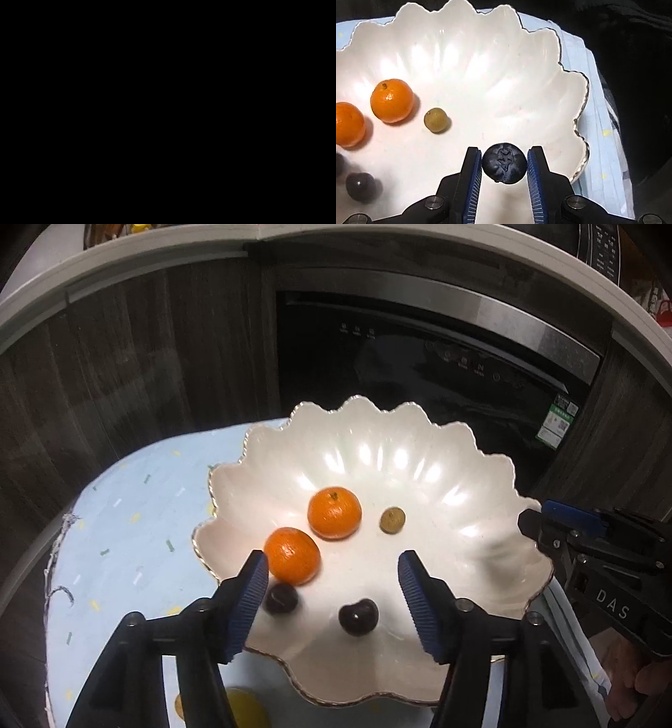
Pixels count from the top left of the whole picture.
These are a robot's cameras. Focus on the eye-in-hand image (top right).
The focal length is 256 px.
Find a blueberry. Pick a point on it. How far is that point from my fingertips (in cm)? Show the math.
Where the fingertips would meet: at (504, 156), depth ≈ 12.9 cm
Blueberry: at (504, 164), depth ≈ 11.4 cm
Forward = object depth - fingertip depth = 11.4 - 12.9 = -1.5 cm
Right of the fingertips ≈ 0.0 cm
Down from the fingertips ≈ -0.1 cm
Straight-line distance = sqrt(forward^2 + right^2 + down^2) = sqrt((-1.5)^2 + 0.0^2 + (-0.1)^2) = 1.5 cm
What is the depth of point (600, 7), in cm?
32.7
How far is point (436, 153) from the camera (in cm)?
22.0
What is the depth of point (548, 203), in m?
0.08
